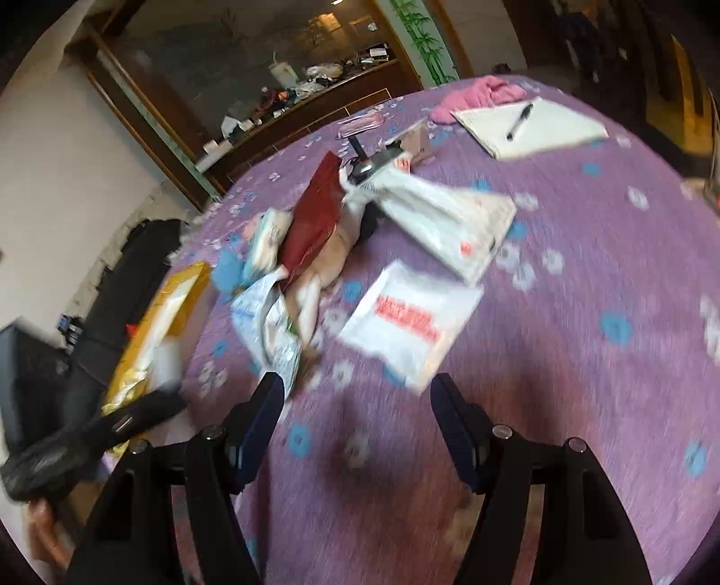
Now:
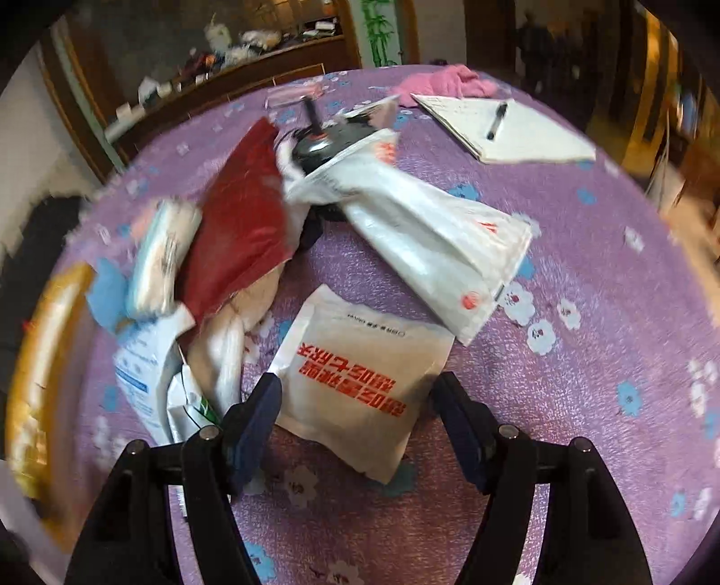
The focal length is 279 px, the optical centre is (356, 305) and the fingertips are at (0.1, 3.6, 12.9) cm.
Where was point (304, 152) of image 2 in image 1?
[357, 173]
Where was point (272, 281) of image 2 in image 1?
[339, 255]
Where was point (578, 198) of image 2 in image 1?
[582, 171]
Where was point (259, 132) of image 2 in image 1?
[327, 163]
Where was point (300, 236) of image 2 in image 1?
[359, 228]
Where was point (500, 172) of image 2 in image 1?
[511, 164]
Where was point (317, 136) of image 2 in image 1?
[365, 161]
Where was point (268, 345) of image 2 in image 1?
[337, 297]
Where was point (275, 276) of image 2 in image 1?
[341, 251]
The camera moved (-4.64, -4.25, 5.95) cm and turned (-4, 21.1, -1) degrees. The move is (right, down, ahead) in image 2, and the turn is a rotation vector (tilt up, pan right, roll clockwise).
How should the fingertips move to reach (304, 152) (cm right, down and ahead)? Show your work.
Match in image 1: (357, 173)
Lens distortion: too large to triangulate
Depth ≈ 13.9 cm
Right of the camera ≈ -2.9 cm
Down from the camera ≈ -8.7 cm
Offset = (right, down, depth) - fingertips = (-2.9, -8.7, 13.9) - (0.1, 3.6, 12.9) = (-3.0, -12.3, 1.0) cm
If I closed now, would that point be between the fingertips? no
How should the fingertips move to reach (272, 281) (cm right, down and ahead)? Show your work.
Match in image 1: (339, 255)
Lens distortion: small
Corrected for the turn = (339, 255) rotated by (4, -21.1, 1) degrees = (228, 227)
Disparity in y = 227 - 281 = -54 px
Pixels from centre = 227 - 305 = -78 px
Depth = (focal length * move down - pixels from centre * move ahead) / disparity = (279 * (-4.25) - (-78) * 5.95) / (-54) = (-1185.75 - (-464.1)) / (-54) = -721.65 / (-54) = 13.4 cm
Right of the camera ≈ -4.2 cm
Down from the camera ≈ -1.2 cm
Offset = (right, down, depth) - fingertips = (-4.2, -1.2, 13.4) - (0.1, 3.6, 12.9) = (-4.3, -4.8, 0.5) cm
If I closed now, would that point be between the fingertips? no
